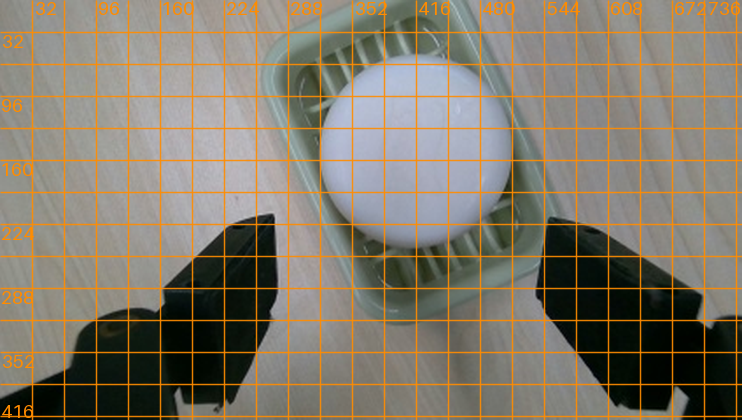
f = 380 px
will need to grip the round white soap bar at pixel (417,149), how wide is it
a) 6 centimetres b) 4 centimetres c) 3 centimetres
a)
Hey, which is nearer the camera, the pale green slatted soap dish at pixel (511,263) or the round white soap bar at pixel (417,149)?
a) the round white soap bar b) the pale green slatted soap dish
a)
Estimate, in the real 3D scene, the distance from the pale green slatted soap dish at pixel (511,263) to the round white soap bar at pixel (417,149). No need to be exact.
6 centimetres.
